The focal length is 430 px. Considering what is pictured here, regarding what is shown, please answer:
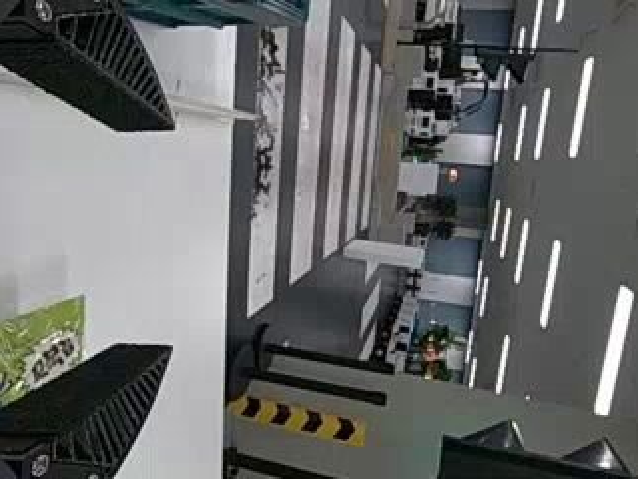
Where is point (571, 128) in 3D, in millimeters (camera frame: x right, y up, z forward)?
(3523, 1549, 5943)

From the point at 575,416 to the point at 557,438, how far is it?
1.058 feet

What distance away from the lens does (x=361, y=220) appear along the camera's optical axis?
236.90 inches

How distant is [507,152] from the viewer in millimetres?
11369

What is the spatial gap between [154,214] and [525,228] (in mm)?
8537

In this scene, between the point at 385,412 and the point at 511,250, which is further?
the point at 511,250

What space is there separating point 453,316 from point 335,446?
1264.1 cm

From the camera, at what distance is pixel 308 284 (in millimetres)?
3819

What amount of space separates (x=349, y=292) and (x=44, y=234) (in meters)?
5.575

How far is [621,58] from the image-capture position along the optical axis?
14.687 ft

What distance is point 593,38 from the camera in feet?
17.845

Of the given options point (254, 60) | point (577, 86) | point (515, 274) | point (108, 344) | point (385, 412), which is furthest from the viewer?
point (515, 274)

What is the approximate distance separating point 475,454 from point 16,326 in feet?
5.385

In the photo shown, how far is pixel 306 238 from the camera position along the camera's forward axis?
11.779ft

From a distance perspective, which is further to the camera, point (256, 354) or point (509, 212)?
point (509, 212)

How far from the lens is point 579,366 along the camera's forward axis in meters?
4.527

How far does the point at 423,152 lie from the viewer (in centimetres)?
979.7

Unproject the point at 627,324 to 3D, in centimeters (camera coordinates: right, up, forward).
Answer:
(257.4, -71.0, 354.8)

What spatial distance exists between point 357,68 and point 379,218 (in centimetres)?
301.2

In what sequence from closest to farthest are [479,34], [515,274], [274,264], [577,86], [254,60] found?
[254,60] → [274,264] → [577,86] → [515,274] → [479,34]

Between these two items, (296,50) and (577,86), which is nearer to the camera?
(296,50)

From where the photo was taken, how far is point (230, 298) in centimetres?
238.8

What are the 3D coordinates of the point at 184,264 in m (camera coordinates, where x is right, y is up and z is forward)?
(-0.175, -0.033, 0.567)
